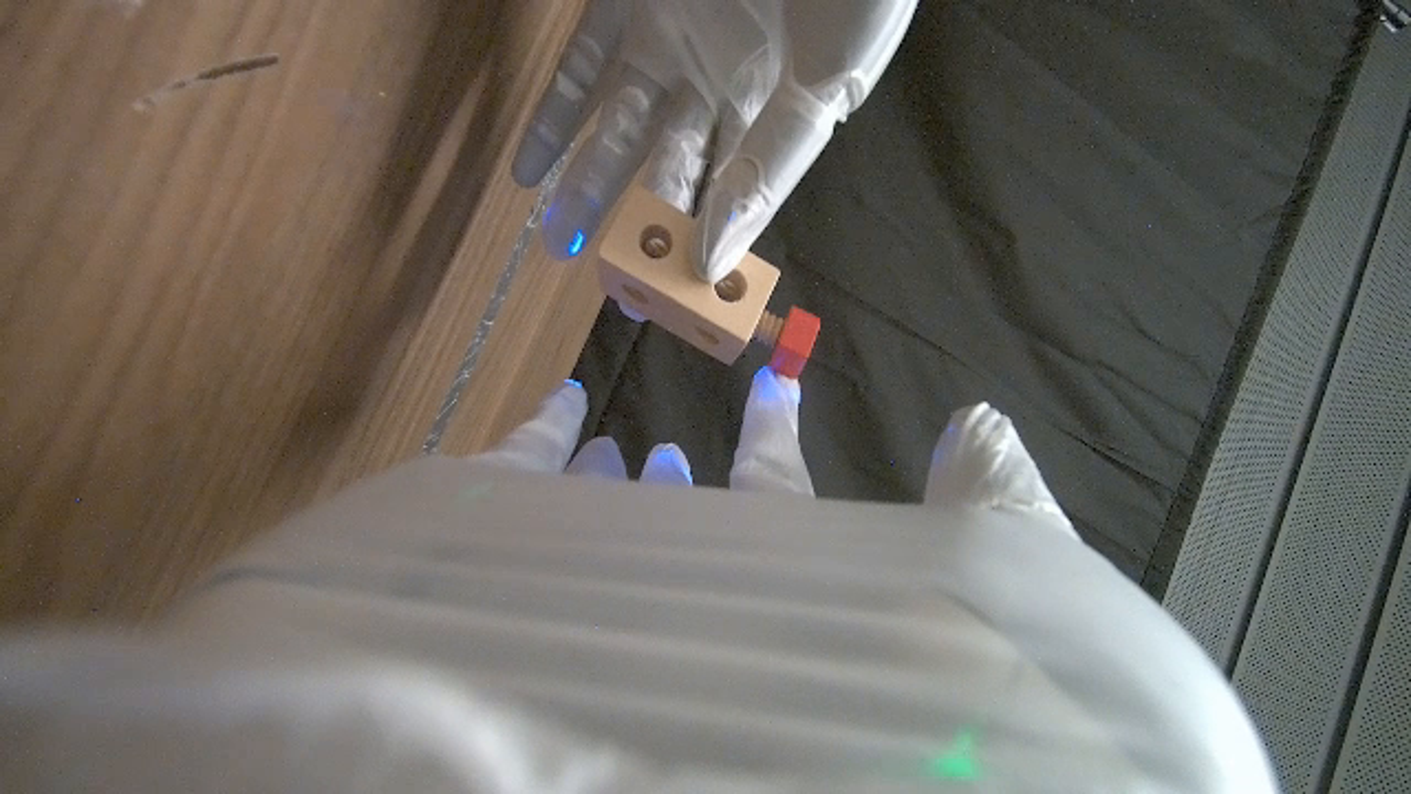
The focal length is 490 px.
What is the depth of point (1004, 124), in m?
0.657
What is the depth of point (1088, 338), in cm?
66.1
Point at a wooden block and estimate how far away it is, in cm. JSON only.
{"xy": [653, 285], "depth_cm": 16.6}
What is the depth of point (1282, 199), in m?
0.697
